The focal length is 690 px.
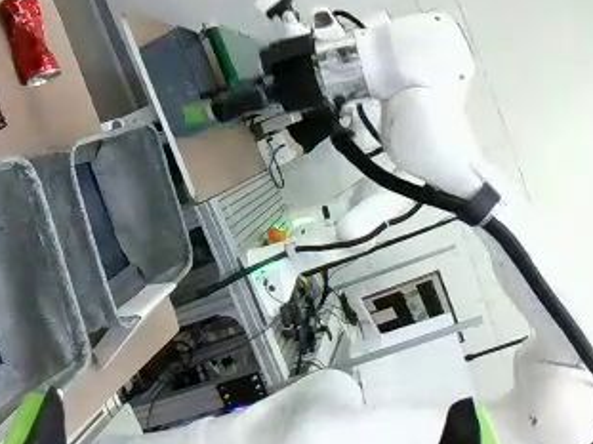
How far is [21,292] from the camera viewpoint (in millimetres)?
651

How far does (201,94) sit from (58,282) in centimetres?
134.4

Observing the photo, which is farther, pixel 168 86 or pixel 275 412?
pixel 168 86

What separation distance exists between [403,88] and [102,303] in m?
0.413

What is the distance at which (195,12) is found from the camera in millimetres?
3416

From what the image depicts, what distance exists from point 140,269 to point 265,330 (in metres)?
1.058

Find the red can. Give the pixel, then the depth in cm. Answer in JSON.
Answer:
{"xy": [31, 37], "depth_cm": 86.1}

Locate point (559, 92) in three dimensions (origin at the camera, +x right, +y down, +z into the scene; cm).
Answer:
(129.3, -63.0, 318.3)

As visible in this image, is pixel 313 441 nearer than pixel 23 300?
No

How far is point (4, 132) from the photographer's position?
79.4 centimetres

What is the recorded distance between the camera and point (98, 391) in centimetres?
79.9

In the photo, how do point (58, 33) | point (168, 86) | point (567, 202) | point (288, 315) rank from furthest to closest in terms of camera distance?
1. point (567, 202)
2. point (288, 315)
3. point (168, 86)
4. point (58, 33)

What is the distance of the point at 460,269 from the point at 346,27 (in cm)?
252.5

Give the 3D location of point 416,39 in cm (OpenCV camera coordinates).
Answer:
(14.0, -20.9, 76.8)

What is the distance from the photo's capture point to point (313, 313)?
246.2 cm

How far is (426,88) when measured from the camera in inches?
29.67

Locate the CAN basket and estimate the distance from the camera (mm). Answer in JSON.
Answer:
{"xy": [155, 180], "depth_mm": 980}

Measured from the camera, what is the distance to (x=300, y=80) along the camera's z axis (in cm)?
78.6

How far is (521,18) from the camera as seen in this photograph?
3136mm
